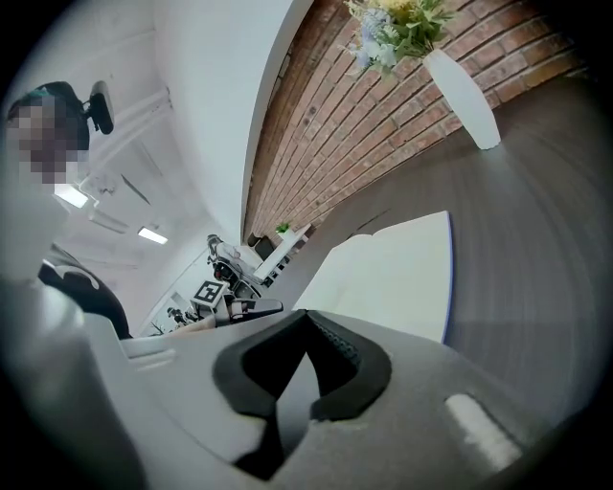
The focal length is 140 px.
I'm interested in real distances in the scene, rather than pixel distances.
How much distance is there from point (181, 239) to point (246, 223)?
2715mm

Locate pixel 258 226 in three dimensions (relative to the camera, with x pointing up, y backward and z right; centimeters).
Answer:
(22.8, -217.1, -75.6)

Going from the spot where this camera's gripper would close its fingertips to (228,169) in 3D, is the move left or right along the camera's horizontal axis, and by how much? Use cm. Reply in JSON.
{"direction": "left", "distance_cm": 68.9}

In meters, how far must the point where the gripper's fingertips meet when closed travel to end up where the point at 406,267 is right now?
0.147

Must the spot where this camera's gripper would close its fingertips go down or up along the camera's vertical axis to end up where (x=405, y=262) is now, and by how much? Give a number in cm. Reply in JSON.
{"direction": "up", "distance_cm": 2.4}

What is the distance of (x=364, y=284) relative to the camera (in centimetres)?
20.5

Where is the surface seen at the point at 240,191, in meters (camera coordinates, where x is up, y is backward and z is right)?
(0.479, -1.301, -0.643)

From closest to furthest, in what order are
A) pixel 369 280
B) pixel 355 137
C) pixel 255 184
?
pixel 369 280
pixel 355 137
pixel 255 184

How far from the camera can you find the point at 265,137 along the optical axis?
0.790 m

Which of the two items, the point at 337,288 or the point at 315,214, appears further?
the point at 315,214

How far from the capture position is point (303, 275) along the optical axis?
43.8 centimetres

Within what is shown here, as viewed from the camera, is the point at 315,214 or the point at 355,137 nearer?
the point at 355,137

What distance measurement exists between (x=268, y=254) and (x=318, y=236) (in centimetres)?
194.0

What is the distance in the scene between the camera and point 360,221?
40.4 cm

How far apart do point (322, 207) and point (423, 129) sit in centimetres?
71.3

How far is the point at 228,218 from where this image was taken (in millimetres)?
2488

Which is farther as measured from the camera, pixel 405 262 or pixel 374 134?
pixel 374 134

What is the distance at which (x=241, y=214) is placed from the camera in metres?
1.880

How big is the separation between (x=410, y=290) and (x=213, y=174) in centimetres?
195.7

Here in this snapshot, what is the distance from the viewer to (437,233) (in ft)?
0.505

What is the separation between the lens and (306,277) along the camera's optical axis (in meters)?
0.410

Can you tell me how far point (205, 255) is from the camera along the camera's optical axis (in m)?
3.690

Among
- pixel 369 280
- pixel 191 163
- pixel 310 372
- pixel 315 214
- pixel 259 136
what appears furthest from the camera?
pixel 191 163

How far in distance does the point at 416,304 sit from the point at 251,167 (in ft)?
4.054

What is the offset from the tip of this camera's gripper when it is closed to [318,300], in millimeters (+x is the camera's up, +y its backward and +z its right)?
(-61, -158, 29)

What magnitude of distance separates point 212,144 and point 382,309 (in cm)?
150.2

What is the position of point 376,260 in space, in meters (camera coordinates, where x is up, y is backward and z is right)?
(-0.032, -0.220, 0.113)
